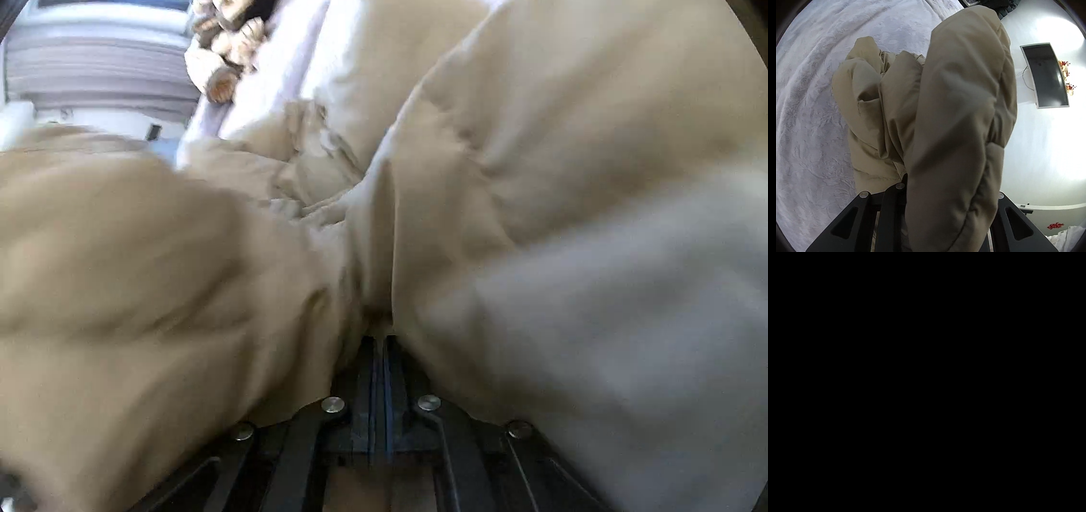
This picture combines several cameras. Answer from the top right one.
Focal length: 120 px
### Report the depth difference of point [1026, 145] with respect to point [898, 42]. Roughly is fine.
0.82 metres

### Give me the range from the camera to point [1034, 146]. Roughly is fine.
1.02 metres

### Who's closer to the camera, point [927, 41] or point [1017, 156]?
point [927, 41]

